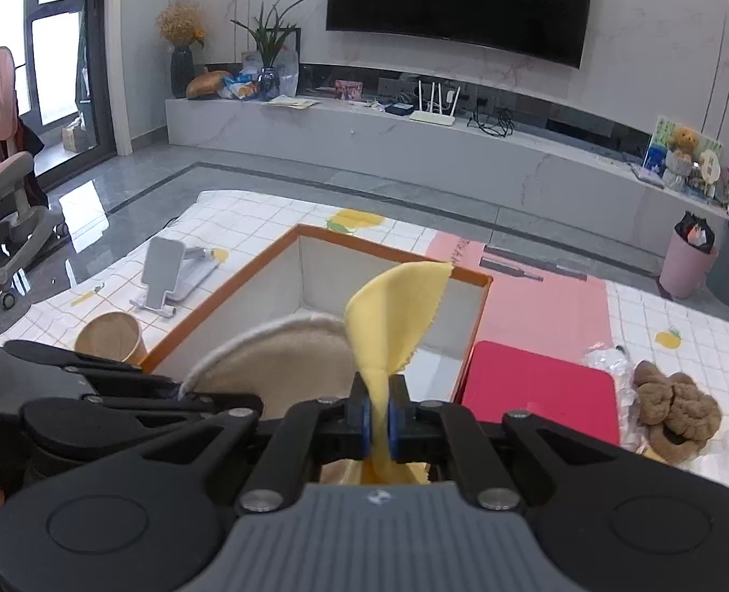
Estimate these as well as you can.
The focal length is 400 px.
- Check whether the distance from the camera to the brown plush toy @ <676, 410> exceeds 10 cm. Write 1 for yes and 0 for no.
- 1
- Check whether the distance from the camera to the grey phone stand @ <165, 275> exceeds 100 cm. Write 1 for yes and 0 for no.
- 0
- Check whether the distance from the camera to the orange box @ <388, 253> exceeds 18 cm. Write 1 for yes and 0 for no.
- 1
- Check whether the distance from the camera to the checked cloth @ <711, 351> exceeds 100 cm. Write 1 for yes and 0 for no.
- 0
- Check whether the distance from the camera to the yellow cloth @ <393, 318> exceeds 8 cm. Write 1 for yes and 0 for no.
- 1
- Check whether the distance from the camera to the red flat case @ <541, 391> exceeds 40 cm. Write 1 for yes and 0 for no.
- 0
